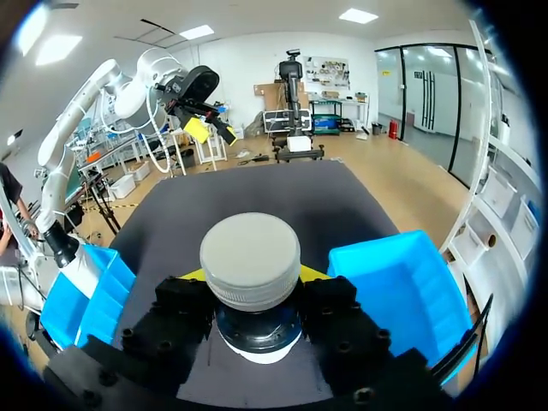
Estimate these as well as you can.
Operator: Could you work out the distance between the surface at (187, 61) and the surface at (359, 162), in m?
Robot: approx. 4.432 m
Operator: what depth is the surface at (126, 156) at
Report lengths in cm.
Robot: approx. 372.6 cm
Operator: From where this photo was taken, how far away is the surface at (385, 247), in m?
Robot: approx. 0.207 m
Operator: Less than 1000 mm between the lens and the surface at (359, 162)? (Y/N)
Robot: N
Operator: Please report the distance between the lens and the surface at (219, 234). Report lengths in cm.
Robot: approx. 7.9 cm
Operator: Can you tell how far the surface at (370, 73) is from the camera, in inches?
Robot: approx. 132.6 in
